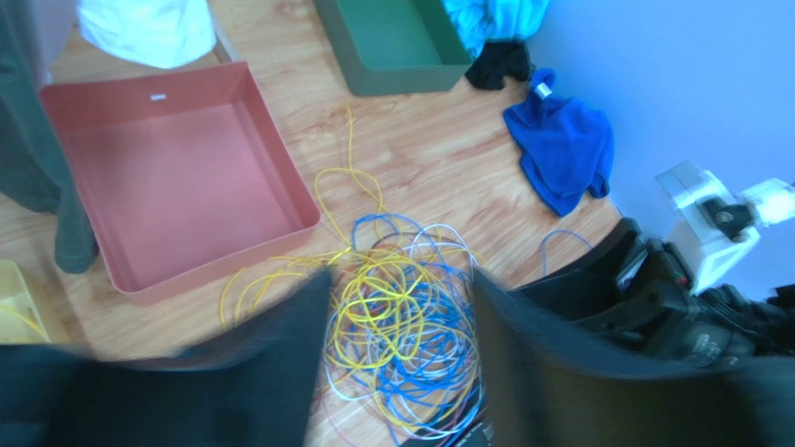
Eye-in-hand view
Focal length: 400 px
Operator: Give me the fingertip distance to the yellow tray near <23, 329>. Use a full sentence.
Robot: Measured at the fingertips, my distance to the yellow tray near <23, 329> is 360 millimeters.
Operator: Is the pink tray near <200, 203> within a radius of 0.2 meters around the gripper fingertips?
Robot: no
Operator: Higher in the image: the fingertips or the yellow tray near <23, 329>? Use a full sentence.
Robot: In the image, the fingertips appear higher than the yellow tray near <23, 329>.
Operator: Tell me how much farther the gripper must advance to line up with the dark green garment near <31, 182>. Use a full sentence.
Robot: Measured along the approach axis, the fingertips are short of the dark green garment near <31, 182> by 148 millimeters.
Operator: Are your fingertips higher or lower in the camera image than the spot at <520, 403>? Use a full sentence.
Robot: The fingertips are higher in the camera image.
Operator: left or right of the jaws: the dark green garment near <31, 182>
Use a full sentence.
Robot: In the photo, the dark green garment near <31, 182> is found to the left of the gripper.
